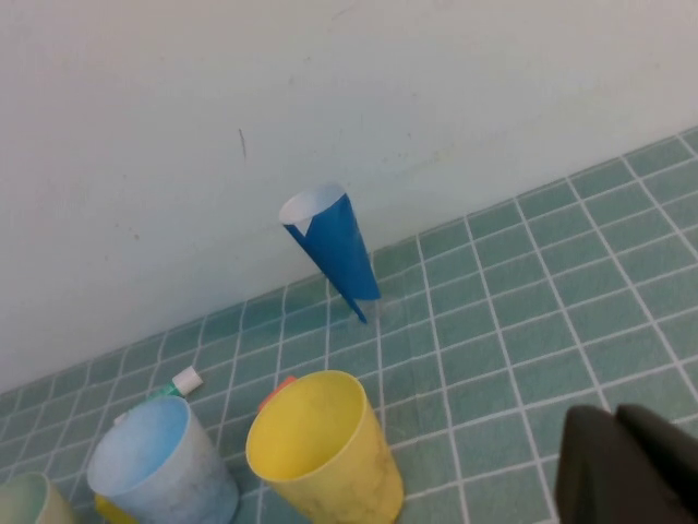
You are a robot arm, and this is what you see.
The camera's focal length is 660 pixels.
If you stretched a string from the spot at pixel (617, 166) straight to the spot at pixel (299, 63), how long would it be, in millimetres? 285 mm
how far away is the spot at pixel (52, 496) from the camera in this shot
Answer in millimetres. 449 mm
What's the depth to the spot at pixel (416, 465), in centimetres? 42.2 cm
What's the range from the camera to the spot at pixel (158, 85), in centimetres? 55.3 cm
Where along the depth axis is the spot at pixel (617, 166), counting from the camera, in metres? 0.572 m
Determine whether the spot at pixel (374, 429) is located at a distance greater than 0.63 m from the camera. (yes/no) no
